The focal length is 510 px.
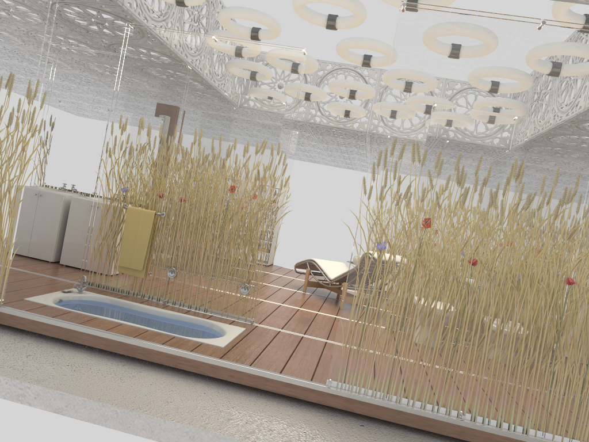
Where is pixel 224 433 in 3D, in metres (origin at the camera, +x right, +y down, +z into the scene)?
(-0.39, 1.18, 2.83)

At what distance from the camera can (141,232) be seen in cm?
484

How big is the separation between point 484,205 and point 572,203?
53 cm

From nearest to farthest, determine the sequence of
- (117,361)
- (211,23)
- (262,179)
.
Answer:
(117,361) < (262,179) < (211,23)

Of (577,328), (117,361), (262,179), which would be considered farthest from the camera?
(262,179)

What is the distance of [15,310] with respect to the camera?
3812mm

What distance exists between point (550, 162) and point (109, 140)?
388 centimetres

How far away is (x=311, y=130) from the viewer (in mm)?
10534

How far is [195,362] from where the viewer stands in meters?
3.56

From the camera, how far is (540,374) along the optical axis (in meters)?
3.20

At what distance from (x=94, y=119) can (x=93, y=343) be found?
3.57 meters

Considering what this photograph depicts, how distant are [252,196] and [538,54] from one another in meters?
2.61

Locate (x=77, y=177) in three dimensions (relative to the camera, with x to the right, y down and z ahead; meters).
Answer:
(-2.70, -0.54, 6.37)

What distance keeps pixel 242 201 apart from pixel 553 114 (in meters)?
2.68

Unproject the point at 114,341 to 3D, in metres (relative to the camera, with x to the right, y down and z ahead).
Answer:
(-1.29, 0.86, 3.65)

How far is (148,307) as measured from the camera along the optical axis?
15.2ft

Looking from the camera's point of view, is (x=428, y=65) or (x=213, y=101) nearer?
(x=428, y=65)

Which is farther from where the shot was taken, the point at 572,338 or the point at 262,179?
the point at 262,179

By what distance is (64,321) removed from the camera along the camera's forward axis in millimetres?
3760

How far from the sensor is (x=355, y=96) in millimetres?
7880

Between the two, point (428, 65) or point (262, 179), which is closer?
point (428, 65)

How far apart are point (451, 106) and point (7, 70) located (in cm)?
320

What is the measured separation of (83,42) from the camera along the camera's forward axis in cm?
685
